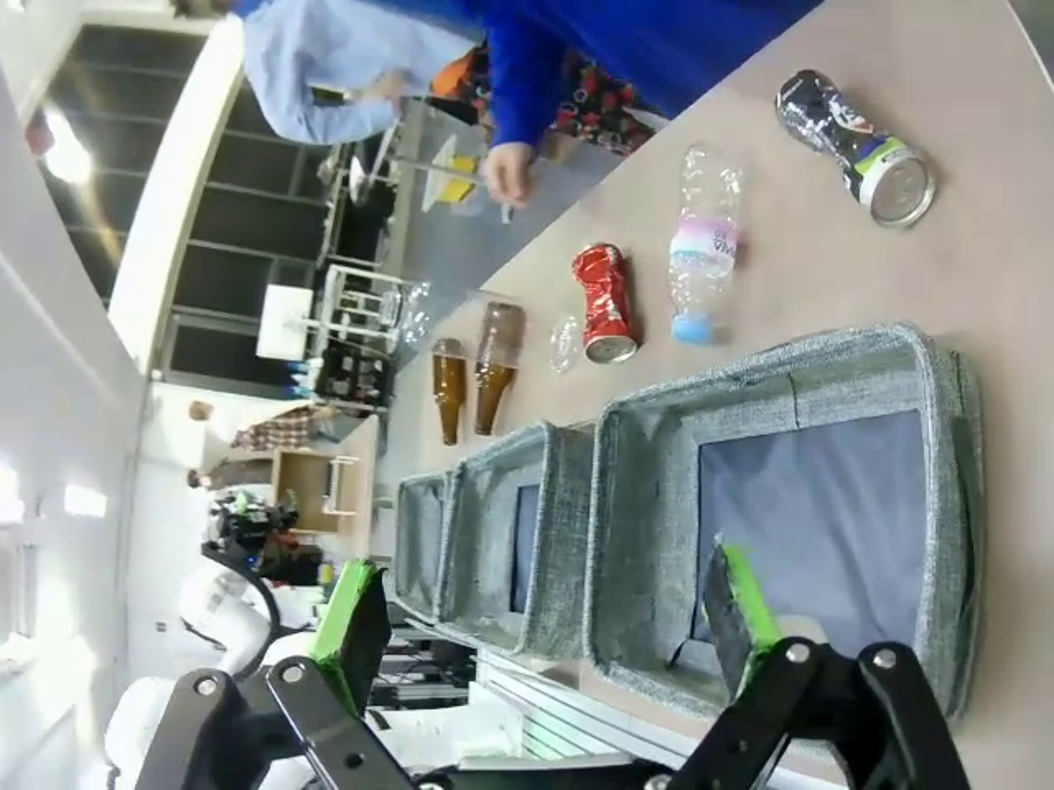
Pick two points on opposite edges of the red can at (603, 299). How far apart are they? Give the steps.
True size: about 12.8 cm
Edges: (595, 244), (613, 362)
Size in the image = sqrt((613 - 595)^2 + (362 - 244)^2) = 119 px
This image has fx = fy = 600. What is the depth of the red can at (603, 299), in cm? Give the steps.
Distance = focal length * true size / size in the image = 600 * 12.8 / 119 = 64.5 cm
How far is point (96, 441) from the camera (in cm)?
360.1
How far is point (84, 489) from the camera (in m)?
3.366
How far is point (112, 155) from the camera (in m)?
3.846
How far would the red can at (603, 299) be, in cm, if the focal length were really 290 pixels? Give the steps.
Distance = focal length * true size / size in the image = 290 * 12.8 / 119 = 31.2 cm
